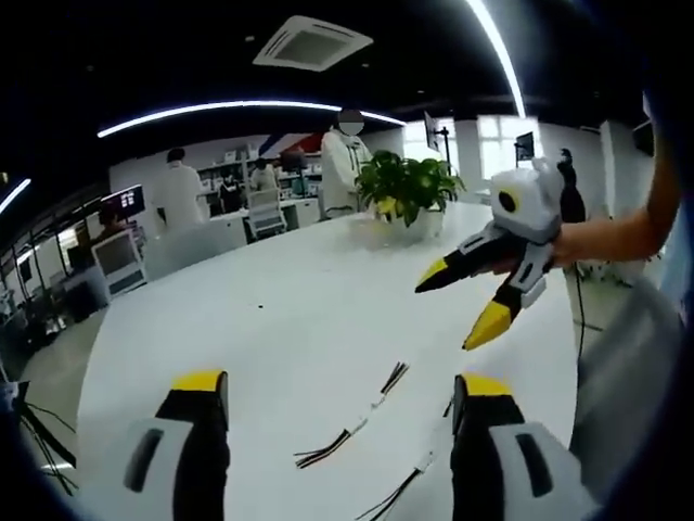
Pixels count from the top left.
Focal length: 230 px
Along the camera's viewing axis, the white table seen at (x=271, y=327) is 39.9 cm out.
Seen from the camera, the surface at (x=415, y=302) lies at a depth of 42.9 cm.
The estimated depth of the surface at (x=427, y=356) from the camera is 29.3 cm.
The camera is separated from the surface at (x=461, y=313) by 37.3 cm.
